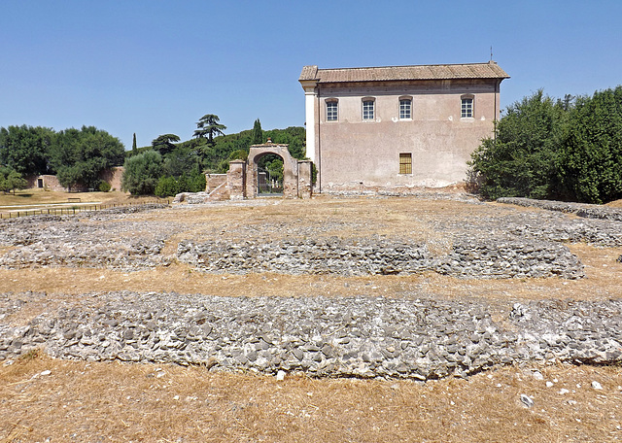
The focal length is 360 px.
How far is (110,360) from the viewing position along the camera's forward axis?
4.84m

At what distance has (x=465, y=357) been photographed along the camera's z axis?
14.6 feet

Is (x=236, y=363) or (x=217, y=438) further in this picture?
(x=236, y=363)

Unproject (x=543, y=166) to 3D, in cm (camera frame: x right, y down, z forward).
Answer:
(1556, -367, 2414)

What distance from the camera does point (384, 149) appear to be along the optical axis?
30812 mm

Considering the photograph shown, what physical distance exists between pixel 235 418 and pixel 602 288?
7741 mm

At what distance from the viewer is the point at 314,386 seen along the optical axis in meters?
4.35

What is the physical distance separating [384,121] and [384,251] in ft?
78.8

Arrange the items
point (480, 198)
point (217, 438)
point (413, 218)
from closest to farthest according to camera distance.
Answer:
point (217, 438) → point (413, 218) → point (480, 198)

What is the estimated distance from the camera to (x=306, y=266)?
9172mm

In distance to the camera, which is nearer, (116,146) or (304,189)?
(304,189)

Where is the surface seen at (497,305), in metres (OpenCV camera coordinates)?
(2.90, 1.31, 5.62)

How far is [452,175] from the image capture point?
101 ft

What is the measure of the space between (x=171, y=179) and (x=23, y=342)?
137 feet

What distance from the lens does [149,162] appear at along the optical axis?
1924 inches

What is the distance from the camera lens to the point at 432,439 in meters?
3.55

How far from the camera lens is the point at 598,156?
66.6ft

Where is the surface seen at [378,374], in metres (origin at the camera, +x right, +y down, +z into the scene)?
(0.83, 1.88, 4.43)

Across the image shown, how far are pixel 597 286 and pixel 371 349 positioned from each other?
242 inches

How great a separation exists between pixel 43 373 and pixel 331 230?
8.39m

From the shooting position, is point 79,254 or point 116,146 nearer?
point 79,254

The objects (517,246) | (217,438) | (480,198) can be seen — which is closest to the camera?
(217,438)

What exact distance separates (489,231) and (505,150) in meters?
18.1
